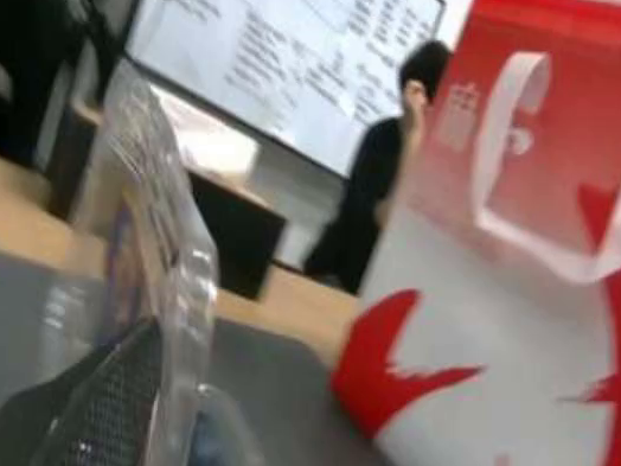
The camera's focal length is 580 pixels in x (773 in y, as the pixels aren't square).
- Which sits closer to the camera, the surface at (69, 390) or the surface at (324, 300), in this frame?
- the surface at (69, 390)
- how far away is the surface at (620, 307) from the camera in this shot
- 0.33 metres
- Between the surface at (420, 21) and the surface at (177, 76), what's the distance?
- 1.25 metres
